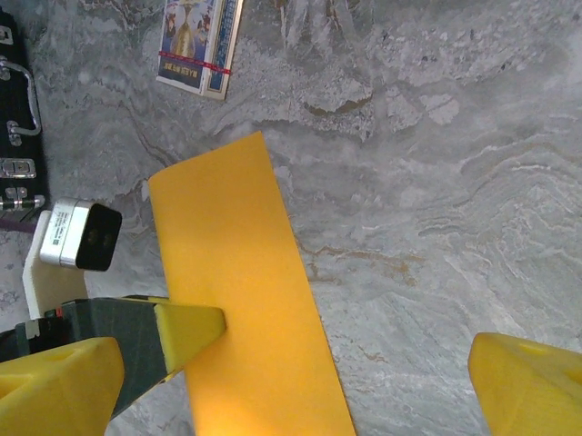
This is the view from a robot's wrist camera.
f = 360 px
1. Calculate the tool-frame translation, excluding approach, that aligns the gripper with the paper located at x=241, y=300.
left: 3.3cm, down: 7.3cm
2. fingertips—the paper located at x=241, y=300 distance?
14.0cm
